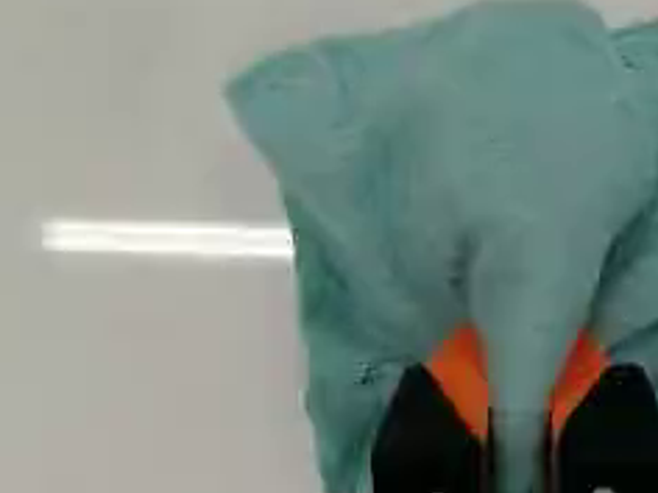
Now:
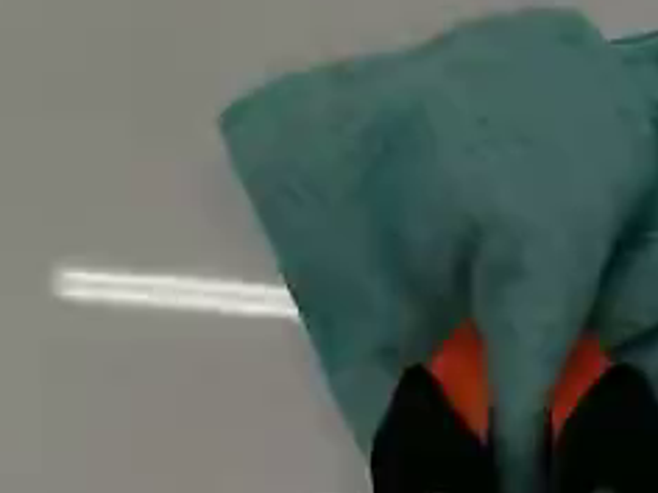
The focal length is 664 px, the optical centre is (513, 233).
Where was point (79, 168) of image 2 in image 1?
out of view
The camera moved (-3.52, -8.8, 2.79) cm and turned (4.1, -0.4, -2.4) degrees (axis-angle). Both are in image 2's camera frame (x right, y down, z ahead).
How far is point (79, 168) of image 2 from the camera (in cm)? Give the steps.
Same point in image 1: out of view, so can't triangulate
Depth by eye ≈ 22.7 cm
